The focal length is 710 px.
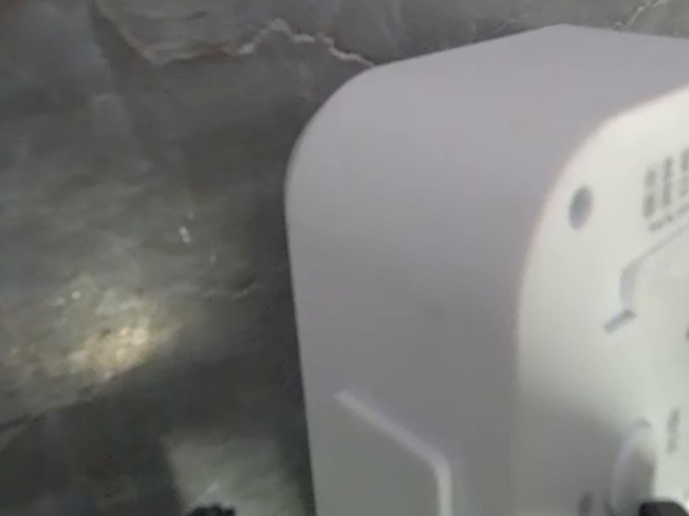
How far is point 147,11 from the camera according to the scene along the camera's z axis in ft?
0.28

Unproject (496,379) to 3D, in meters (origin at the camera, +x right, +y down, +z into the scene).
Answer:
(0.015, 0.011, 0.072)

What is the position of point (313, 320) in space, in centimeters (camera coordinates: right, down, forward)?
(-0.3, 0.7, 9.8)

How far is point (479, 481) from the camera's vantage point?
0.08 m

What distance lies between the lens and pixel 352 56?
0.343 feet

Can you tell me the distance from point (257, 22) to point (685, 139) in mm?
56

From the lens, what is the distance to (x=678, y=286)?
3.38 inches

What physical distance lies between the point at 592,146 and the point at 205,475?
71 mm

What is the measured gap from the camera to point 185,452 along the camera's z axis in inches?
4.17

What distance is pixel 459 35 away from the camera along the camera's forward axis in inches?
4.59

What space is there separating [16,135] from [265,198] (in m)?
0.03

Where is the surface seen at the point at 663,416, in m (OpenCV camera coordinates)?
(0.041, 0.019, 0.091)

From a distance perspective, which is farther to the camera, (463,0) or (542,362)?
(463,0)

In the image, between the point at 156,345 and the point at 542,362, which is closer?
the point at 542,362

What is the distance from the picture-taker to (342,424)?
98 millimetres

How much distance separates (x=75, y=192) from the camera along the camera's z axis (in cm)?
8.6

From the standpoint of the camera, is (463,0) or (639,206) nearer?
(639,206)

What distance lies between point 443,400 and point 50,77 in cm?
5.4

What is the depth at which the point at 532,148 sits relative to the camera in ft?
0.23

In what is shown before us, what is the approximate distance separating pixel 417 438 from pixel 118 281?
1.60 inches

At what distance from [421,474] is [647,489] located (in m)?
0.03
